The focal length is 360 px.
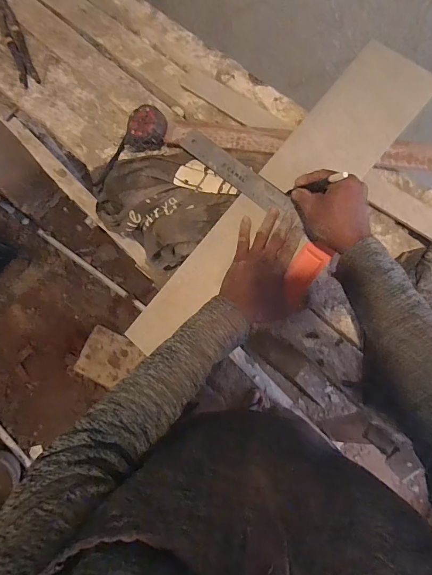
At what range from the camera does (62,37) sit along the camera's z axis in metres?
0.669

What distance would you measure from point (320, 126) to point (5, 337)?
1.516 m

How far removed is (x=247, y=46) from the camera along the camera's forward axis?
36.19 inches

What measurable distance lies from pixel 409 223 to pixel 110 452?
1.625ft

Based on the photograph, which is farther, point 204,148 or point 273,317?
point 204,148

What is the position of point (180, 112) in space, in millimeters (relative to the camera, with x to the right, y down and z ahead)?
(-63, -311, 620)

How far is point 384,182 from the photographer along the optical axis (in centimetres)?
53.3

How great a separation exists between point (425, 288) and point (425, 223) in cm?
9.6

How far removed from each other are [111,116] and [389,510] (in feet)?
2.237

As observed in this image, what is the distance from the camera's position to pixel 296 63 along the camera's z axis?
850mm

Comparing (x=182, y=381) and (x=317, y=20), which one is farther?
(x=317, y=20)

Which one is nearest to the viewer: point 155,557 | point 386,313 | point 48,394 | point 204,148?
point 155,557

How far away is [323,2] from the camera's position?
0.671 meters

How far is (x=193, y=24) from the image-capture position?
953mm

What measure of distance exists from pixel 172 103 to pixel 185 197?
186mm

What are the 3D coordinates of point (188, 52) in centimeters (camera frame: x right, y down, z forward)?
(-5.1, -43.2, 63.8)

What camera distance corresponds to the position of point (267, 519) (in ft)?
0.844

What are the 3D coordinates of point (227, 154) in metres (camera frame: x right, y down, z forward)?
(0.019, -0.213, 0.561)

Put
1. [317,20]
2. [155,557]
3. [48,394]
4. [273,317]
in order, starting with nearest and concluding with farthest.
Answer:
1. [155,557]
2. [273,317]
3. [317,20]
4. [48,394]

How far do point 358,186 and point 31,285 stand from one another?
1508mm

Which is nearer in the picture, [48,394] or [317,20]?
[317,20]

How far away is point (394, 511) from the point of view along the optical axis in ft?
0.921

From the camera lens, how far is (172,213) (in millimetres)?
574
